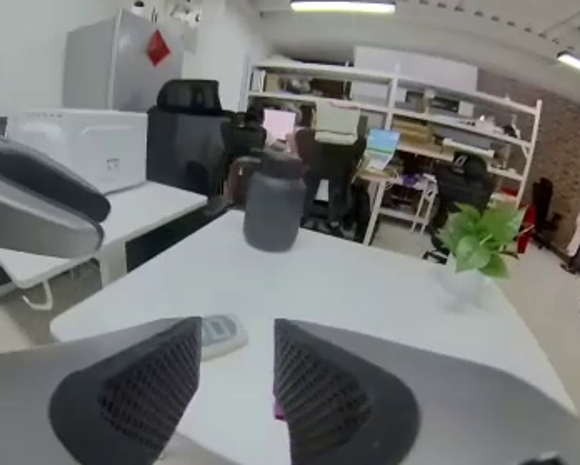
> Report the depth value at the remote at pixel column 222, row 337. Round it. Spell it out.
Thirty-two centimetres
> Report the depth value at the spot at pixel column 382, row 275. Round it. Spell it out.
Fifty-nine centimetres
> Report the depth value at the spot at pixel column 355, row 305. Round it. Spell it out.
Forty-seven centimetres
